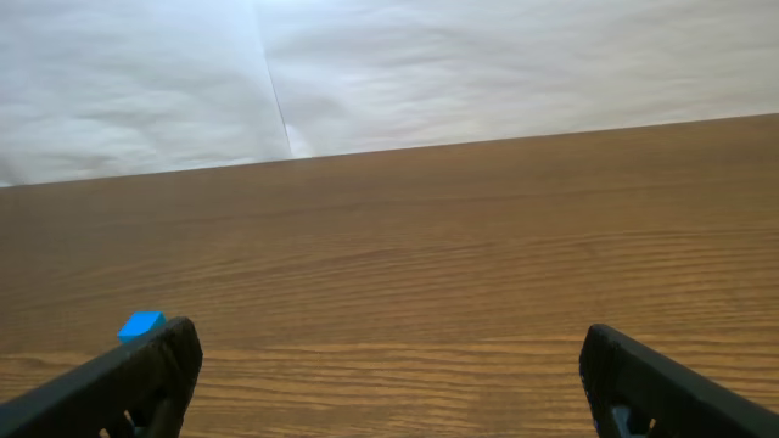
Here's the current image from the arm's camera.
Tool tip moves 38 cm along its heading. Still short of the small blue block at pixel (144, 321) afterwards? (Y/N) N
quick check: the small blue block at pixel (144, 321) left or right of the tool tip left
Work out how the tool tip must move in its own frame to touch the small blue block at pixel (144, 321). left: 21.1 cm, then down: 16.0 cm, then forward: 18.0 cm
